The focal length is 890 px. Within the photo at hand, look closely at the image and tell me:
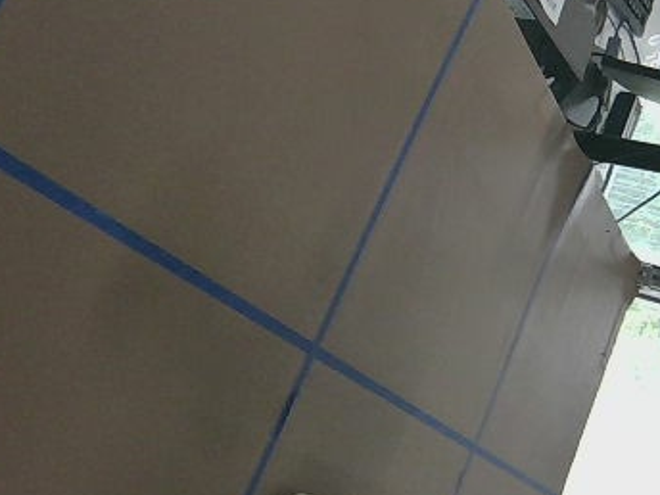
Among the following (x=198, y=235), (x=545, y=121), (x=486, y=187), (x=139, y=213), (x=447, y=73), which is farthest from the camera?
(x=545, y=121)

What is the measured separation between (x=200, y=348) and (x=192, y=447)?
78mm

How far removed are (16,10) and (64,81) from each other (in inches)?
1.90

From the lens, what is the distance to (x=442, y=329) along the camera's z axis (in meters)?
0.941

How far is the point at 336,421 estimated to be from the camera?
823 millimetres

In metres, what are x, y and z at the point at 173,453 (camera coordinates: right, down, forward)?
(-0.111, 0.147, 0.659)

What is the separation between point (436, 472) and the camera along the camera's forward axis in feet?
3.325

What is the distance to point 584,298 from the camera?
4.145 feet

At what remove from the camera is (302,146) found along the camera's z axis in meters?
0.679

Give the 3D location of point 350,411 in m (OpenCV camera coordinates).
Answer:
(0.019, 0.151, 0.836)

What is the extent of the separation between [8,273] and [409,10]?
1.310 feet

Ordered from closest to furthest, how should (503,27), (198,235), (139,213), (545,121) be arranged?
(139,213) → (198,235) → (503,27) → (545,121)

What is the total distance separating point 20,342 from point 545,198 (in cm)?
70.6

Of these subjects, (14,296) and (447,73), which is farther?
(447,73)

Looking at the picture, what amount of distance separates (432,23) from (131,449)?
429 millimetres

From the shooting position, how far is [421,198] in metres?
0.838

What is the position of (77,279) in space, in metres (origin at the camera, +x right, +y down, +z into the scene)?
(-0.150, 0.018, 0.549)

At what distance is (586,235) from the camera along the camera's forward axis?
3.965ft

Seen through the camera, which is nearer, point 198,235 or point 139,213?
point 139,213

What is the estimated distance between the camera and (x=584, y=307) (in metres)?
1.272

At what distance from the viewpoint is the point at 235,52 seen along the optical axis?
1.955 ft

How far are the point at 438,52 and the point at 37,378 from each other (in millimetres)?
446

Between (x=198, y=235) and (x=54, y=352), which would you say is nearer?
(x=54, y=352)
